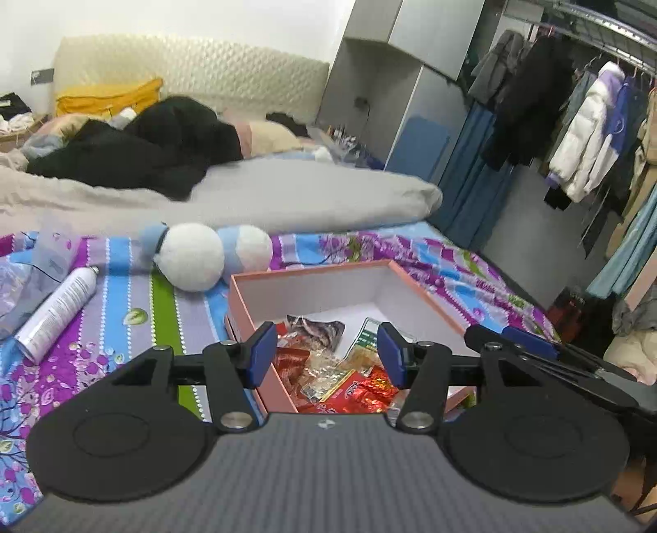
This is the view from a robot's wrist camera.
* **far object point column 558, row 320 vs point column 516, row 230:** Point column 516, row 230
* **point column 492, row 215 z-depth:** 2.32 metres
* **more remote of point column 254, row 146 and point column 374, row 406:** Point column 254, row 146
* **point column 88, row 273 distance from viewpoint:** 0.44 metres
